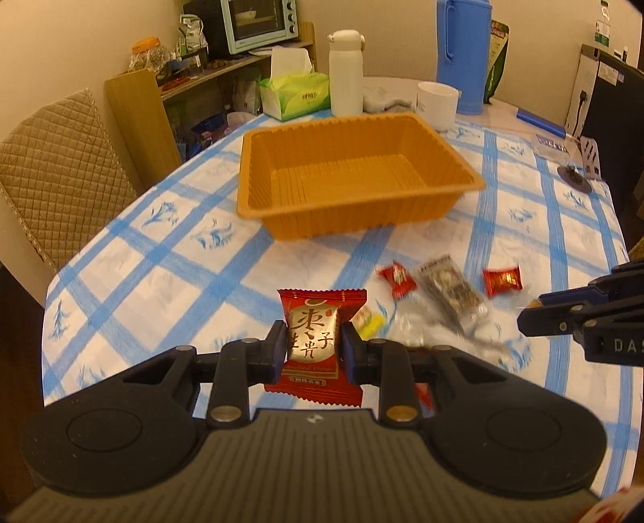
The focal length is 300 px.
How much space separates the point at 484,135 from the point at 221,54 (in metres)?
1.058

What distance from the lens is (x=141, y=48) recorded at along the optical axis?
2.568ft

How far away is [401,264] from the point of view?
12.25 inches

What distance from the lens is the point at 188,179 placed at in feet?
1.522

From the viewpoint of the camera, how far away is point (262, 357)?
3.84 inches

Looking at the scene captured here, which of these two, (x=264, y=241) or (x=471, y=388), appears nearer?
(x=471, y=388)

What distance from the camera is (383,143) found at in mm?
448

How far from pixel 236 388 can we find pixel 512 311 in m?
0.293

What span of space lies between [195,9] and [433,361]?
1.431 meters

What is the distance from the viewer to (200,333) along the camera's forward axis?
0.894 feet

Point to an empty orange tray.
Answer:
(258, 189)

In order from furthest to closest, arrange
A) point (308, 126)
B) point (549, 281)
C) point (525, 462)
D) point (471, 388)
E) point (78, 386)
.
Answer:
point (308, 126) > point (549, 281) > point (78, 386) > point (471, 388) > point (525, 462)

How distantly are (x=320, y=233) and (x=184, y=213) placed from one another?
8.10 inches

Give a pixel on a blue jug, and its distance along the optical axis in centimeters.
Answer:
(463, 52), 50.0 centimeters

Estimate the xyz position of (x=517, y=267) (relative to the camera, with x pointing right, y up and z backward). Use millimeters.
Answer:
(223, -15, -274)

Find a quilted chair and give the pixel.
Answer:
[56, 181]

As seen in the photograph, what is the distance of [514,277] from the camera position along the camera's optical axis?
26.7cm

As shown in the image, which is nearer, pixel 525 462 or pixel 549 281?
pixel 525 462

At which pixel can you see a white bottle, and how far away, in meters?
[345,73], 0.512 meters

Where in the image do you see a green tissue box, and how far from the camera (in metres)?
(296, 95), 0.562 metres

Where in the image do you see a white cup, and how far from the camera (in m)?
[437,105], 0.481 m

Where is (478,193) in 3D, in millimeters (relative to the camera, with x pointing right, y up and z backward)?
(240, 89, -386)

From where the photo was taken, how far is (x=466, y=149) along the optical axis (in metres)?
0.476
